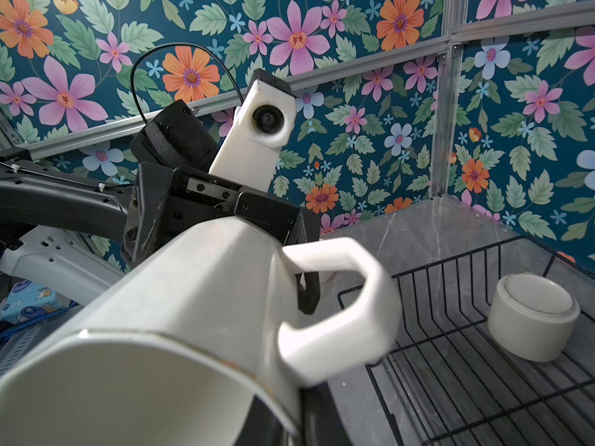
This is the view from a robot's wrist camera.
| greater camera distance (the spot at (449, 58), the spot at (513, 293)) | The spot at (449, 58) |
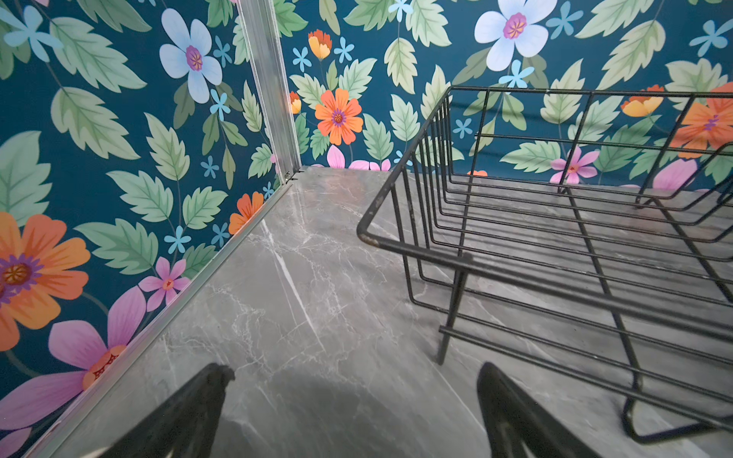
| greater camera distance (the spot at (486, 370), the spot at (582, 260)) | The spot at (582, 260) |
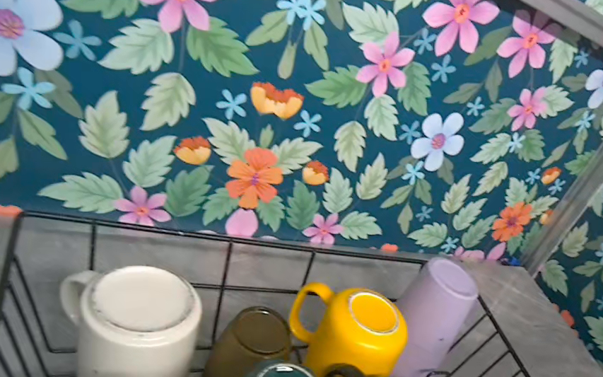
| greater camera distance (the spot at (162, 180), the spot at (106, 344)) | The spot at (162, 180) |
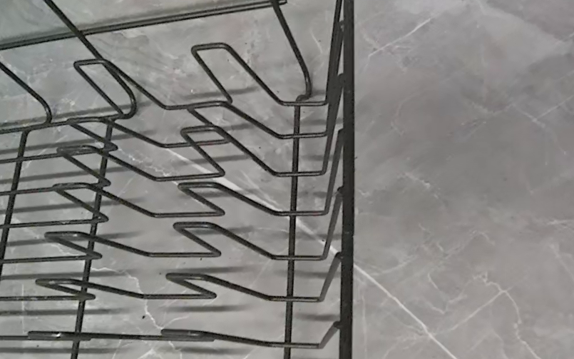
| greater camera distance (the spot at (490, 120), the spot at (21, 114)) | The spot at (21, 114) |
